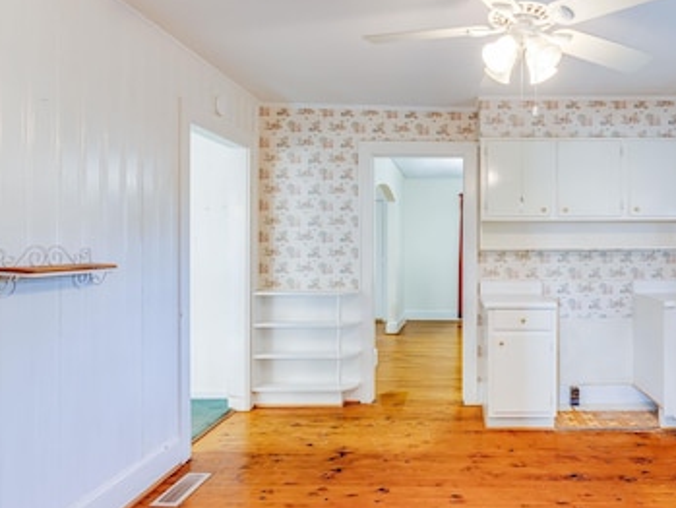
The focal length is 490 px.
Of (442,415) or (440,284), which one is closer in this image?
(442,415)

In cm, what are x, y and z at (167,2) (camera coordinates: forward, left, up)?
(256, 75, 118)

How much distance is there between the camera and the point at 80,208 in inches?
93.6

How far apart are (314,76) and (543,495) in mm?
2870

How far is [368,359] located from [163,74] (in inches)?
95.9

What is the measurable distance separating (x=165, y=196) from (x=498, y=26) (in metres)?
1.99

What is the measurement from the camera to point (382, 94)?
3.63 m

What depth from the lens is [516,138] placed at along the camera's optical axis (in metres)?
3.42

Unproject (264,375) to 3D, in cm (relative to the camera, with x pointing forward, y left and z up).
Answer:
(415, 51, -96)

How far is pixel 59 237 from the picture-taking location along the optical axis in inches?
89.3

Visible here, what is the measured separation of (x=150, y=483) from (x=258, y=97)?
270 centimetres

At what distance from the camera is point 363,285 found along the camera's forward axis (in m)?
4.03

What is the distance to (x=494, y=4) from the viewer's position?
1.68 m

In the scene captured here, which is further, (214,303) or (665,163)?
(214,303)

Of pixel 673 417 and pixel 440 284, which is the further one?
pixel 440 284

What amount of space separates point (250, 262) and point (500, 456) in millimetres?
2303

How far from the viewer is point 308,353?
13.2 ft

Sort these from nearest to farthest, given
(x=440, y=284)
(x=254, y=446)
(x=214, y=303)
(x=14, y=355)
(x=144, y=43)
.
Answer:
1. (x=14, y=355)
2. (x=144, y=43)
3. (x=254, y=446)
4. (x=214, y=303)
5. (x=440, y=284)

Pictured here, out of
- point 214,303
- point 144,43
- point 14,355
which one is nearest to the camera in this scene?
point 14,355

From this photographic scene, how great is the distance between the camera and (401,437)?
10.7ft

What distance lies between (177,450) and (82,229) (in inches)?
55.4

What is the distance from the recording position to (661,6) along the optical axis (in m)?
1.99

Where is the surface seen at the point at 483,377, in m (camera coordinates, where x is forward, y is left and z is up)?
(3.74, -1.17, -0.97)
